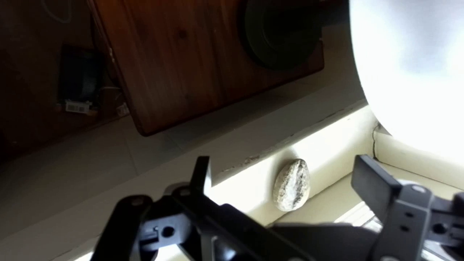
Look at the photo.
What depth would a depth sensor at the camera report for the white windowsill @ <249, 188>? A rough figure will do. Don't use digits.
Twenty-eight centimetres
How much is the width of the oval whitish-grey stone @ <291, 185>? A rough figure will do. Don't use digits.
Four centimetres
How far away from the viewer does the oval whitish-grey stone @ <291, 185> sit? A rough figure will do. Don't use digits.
Twenty-seven centimetres
